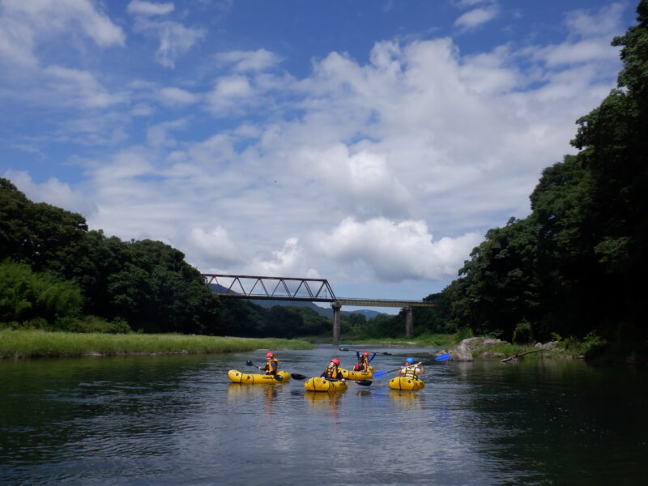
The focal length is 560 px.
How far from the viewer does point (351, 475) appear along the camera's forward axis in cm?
1124

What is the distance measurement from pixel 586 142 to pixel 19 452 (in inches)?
1239

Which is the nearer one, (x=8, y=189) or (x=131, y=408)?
(x=131, y=408)

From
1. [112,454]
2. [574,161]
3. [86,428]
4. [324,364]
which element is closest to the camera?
[112,454]

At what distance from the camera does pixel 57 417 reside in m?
16.5

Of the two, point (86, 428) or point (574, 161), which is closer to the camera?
point (86, 428)

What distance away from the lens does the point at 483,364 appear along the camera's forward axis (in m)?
42.7

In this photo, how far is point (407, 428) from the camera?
16156mm

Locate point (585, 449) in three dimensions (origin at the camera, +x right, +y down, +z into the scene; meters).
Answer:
(6.25, 4.95, 13.28)

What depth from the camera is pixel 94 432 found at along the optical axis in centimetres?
1494

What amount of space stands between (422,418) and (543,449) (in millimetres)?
4969

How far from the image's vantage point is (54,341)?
121ft

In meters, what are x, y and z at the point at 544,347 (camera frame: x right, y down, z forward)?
(19.27, 9.09, 48.47)

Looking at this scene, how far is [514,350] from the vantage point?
5047 centimetres

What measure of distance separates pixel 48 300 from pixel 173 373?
2241cm

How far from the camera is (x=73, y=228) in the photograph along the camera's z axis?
5966 centimetres

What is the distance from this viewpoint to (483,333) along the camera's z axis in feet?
212

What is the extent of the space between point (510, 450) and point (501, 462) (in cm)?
117

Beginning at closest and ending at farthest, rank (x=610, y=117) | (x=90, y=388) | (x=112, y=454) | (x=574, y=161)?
(x=112, y=454)
(x=90, y=388)
(x=610, y=117)
(x=574, y=161)

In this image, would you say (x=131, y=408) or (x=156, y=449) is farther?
(x=131, y=408)

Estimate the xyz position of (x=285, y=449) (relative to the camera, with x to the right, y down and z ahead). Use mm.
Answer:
(-925, 4978, 13352)

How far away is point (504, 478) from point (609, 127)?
23.4 m

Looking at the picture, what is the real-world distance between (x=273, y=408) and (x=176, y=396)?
14.8ft
